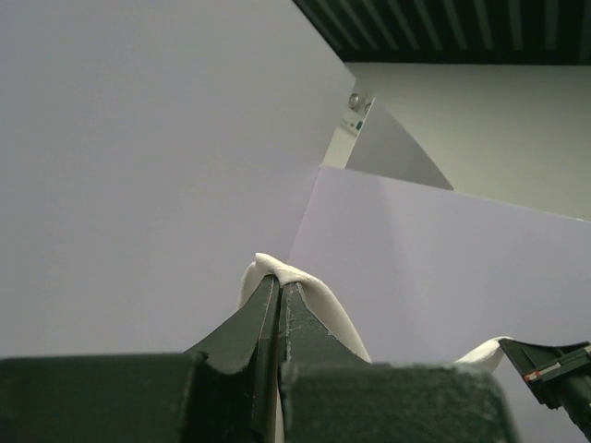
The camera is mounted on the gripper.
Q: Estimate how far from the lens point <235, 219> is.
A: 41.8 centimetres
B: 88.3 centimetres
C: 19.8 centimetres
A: B
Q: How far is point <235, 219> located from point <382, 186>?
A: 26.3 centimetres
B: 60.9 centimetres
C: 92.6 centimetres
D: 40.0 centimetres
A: D
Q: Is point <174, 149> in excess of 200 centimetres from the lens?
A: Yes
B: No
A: B
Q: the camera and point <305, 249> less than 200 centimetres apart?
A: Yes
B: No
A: A
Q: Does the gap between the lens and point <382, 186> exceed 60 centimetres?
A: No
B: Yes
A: B
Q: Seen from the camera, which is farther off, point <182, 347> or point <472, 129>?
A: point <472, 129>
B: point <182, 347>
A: A
